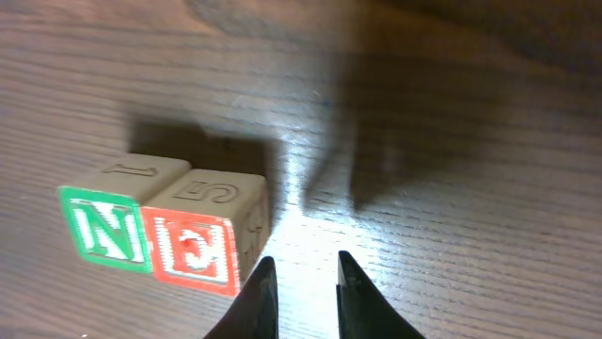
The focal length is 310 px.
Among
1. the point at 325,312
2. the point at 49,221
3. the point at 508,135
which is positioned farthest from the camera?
the point at 49,221

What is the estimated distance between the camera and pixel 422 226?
0.105 metres

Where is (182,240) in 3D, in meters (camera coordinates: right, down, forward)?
(-0.035, 0.022, 0.091)

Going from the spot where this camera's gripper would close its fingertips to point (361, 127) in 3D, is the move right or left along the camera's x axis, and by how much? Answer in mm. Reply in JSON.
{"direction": "right", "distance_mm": 20}

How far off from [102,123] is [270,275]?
0.092 metres

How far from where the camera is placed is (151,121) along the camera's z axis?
11.5cm

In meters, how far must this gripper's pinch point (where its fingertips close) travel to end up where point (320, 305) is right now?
0.043

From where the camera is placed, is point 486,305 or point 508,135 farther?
point 486,305

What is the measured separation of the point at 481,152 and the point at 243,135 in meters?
0.077

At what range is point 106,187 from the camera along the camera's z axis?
96 mm

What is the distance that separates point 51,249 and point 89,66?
10.7cm

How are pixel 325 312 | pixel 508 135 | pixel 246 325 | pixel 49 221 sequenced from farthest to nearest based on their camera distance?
pixel 49 221, pixel 325 312, pixel 508 135, pixel 246 325

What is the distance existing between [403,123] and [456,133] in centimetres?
1.6

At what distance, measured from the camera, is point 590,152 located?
85mm

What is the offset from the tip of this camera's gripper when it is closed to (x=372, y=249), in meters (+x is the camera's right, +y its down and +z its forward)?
(0.028, -0.005, 0.018)

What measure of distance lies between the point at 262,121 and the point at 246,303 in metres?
0.059

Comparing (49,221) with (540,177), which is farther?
(49,221)

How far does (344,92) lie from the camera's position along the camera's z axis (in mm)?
94

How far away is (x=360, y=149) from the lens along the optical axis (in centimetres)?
10.0

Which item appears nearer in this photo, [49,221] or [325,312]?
[325,312]

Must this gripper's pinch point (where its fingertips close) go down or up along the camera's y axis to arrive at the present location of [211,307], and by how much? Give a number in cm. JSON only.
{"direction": "down", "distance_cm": 3.2}

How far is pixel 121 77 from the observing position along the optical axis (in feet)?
0.363

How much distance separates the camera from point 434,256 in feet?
0.355

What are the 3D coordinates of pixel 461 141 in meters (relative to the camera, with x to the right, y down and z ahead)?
(0.049, -0.008, 0.092)

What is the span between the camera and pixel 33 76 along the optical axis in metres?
0.120

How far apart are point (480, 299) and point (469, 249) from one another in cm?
2.3

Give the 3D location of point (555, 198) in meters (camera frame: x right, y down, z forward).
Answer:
(0.078, 0.009, 0.091)
